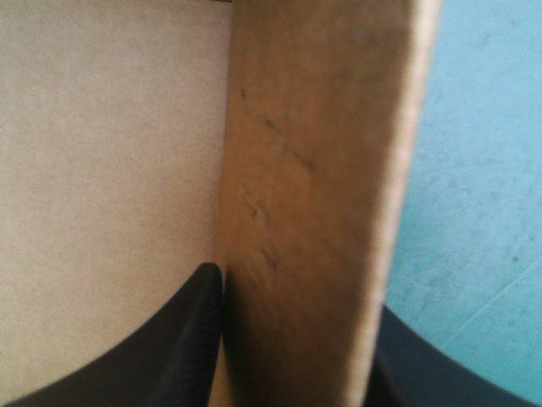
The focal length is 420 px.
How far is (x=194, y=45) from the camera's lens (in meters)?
0.143

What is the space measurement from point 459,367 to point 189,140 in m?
0.108

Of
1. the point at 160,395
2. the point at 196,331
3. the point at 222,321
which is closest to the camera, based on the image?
the point at 160,395

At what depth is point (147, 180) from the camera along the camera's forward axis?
0.152 m

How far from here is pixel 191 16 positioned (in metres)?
0.141

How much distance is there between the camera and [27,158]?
0.154 metres

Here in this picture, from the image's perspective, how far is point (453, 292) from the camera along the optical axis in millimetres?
150

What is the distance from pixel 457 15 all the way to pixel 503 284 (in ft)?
0.302

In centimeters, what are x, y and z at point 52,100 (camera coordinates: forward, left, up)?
(15.0, 7.8, 3.0)

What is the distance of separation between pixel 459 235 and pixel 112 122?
0.128 m

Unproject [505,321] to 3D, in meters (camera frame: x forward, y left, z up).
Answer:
(0.150, -0.083, -0.049)

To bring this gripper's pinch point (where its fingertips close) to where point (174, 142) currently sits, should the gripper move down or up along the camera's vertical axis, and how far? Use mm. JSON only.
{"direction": "up", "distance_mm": 47}

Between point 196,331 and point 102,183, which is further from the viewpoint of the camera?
point 102,183

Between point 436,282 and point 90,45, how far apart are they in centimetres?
14.7

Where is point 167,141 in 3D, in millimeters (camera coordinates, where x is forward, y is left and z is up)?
(149, 37, 15)

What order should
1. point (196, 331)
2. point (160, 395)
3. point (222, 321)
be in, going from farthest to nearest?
point (222, 321) > point (196, 331) > point (160, 395)

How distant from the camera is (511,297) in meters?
0.148

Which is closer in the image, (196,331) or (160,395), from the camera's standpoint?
(160,395)

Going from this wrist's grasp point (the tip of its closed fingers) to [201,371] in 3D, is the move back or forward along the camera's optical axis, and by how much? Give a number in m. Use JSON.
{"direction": "back", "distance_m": 0.029}

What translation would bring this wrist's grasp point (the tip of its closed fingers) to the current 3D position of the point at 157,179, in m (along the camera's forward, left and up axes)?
(0.030, 0.042, 0.034)

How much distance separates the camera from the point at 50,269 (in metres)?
0.161

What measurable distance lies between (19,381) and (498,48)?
21.5cm

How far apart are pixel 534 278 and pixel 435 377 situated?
0.332 feet

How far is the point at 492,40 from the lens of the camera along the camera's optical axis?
13.4 centimetres

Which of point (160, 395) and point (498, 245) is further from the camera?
point (498, 245)

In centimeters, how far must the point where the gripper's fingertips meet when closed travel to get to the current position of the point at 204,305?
3.3

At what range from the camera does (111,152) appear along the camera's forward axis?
0.152 m
